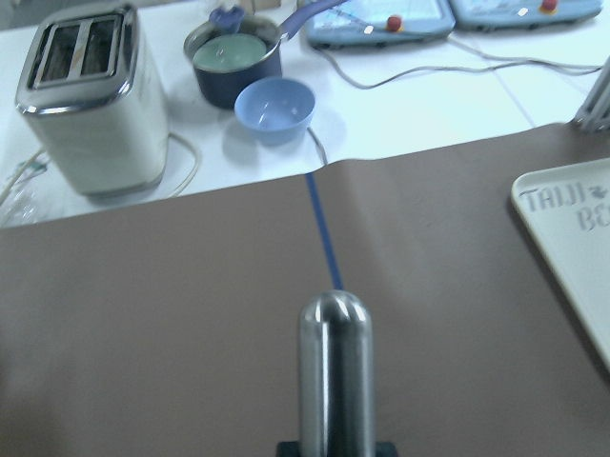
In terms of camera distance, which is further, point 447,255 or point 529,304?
point 447,255

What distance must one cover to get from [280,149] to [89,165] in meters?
0.288

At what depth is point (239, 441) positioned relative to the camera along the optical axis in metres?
0.387

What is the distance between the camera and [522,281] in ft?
1.520

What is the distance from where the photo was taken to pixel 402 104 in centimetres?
78.5

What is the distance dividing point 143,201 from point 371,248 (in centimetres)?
37.8

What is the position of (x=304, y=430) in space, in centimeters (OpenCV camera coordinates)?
(0.0, 5.0, 11.2)

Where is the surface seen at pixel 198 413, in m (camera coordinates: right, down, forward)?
(-0.097, 0.166, 0.402)

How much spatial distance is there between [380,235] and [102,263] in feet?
1.031

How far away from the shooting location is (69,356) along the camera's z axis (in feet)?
1.434

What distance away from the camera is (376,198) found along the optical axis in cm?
53.0

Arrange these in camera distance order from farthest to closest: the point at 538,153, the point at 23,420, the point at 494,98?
the point at 494,98, the point at 538,153, the point at 23,420

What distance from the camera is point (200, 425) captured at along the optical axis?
1.302 ft

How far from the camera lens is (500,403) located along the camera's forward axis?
1.296 feet

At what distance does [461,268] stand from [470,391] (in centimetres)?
12.9

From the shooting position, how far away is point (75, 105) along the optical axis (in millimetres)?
566

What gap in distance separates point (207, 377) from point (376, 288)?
190mm

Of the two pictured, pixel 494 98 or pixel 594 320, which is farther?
pixel 494 98

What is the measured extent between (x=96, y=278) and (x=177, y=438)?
0.200m

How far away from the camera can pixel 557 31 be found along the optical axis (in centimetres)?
89.7

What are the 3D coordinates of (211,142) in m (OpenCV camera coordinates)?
(-0.159, -0.150, 0.749)

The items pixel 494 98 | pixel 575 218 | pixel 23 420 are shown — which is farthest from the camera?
pixel 494 98
